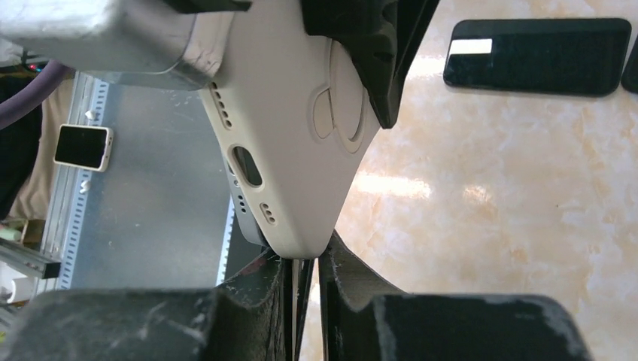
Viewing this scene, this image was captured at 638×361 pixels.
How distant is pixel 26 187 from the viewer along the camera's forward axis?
2.645ft

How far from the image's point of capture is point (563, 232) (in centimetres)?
29.1

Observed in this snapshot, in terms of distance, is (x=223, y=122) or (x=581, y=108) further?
(x=581, y=108)

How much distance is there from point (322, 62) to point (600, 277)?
31.6 cm

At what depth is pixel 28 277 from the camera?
64.2 centimetres

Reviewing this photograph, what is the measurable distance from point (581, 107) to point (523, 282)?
170mm

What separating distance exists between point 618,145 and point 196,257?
49.8cm

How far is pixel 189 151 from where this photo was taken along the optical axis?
0.50m

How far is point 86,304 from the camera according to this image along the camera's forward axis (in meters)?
0.03

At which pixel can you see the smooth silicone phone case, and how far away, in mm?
[302,135], 103 mm

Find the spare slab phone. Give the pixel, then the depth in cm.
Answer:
(538, 47), 31.0 cm

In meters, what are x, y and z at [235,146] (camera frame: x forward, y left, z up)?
(0.089, 0.023, 0.010)

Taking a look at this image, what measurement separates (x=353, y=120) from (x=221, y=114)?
7.3 centimetres

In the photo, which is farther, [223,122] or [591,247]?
[591,247]

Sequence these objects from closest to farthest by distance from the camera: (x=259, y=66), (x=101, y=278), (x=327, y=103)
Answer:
1. (x=259, y=66)
2. (x=327, y=103)
3. (x=101, y=278)

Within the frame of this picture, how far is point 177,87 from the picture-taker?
6.8 cm

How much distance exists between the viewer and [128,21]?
0.162ft

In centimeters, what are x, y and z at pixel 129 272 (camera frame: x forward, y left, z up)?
(53.0, 31.2, -14.8)

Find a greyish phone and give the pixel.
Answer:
(247, 226)

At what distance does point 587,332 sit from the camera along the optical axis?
0.28m
